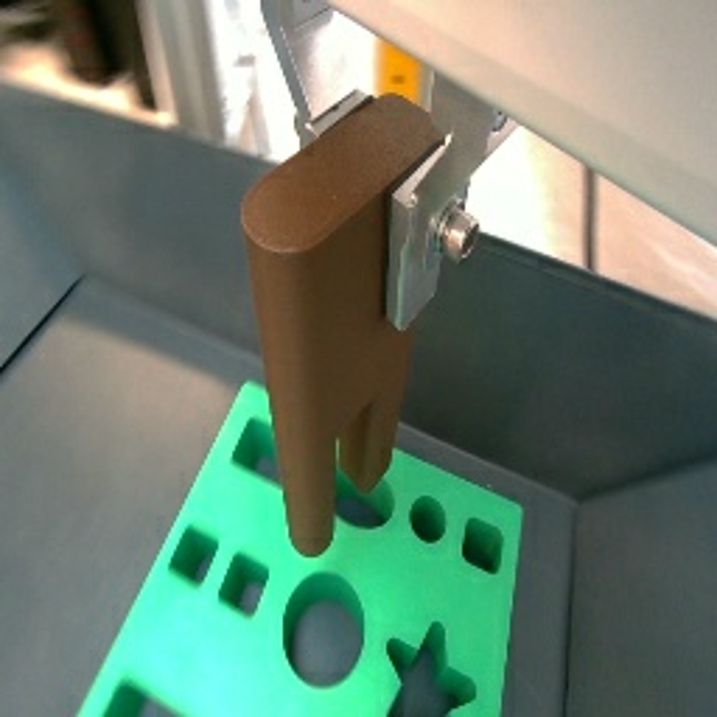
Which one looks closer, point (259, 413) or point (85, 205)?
point (259, 413)

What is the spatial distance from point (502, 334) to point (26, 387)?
1.444 ft

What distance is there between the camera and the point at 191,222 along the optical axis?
38.4 cm

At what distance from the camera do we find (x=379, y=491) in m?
0.34

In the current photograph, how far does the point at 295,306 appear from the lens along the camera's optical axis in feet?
0.37

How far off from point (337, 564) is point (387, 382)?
0.524 ft

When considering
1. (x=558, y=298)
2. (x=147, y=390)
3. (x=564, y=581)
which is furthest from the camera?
(x=147, y=390)

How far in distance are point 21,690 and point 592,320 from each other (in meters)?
0.45

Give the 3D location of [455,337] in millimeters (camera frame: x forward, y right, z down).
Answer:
(355, 85, -13)

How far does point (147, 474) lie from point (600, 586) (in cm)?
37.3

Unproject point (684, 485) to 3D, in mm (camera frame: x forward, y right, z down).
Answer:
(315, 243, 70)

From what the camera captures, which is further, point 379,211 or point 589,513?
point 589,513

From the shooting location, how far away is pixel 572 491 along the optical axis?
14.82 inches

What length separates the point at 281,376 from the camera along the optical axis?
0.424 ft

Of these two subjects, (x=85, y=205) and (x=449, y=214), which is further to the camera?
(x=85, y=205)

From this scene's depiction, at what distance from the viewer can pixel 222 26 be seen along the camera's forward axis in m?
0.38

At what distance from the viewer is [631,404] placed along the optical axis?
32.3cm

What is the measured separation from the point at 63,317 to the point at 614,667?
0.55 m

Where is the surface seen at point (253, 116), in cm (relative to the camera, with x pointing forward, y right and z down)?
(45.7, -10.2, -19.1)

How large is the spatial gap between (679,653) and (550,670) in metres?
0.08

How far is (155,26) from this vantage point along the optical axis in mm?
385

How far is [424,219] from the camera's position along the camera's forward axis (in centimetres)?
11.7

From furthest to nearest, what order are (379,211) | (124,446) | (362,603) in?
(124,446) → (362,603) → (379,211)
